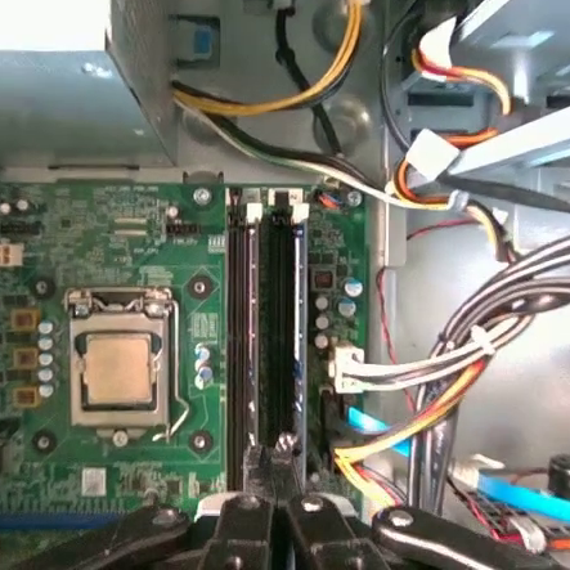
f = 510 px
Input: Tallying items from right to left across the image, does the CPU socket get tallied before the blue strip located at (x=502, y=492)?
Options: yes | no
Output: no
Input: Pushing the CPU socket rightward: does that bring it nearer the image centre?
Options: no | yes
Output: yes
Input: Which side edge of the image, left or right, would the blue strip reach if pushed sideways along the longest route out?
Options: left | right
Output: left
